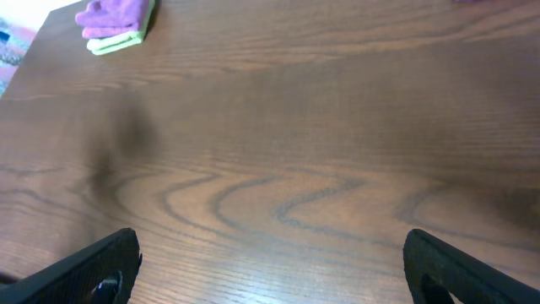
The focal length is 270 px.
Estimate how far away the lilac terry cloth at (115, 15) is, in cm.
57.5
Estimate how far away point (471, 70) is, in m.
0.311
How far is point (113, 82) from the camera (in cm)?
58.1
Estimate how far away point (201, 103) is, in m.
0.456
